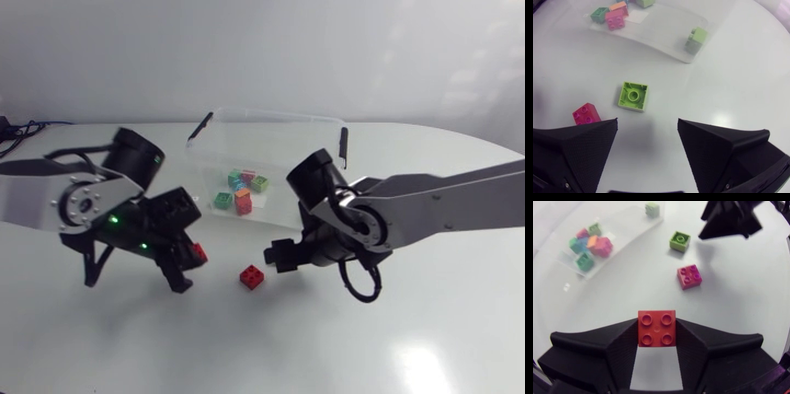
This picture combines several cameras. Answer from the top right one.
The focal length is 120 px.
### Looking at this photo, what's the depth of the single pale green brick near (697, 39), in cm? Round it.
16

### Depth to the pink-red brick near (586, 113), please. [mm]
138

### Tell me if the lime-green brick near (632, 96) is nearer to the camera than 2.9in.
No.

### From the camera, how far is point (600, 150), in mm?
75

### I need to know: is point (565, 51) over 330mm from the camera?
No.

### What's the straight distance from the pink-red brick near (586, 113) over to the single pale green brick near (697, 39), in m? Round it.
0.18

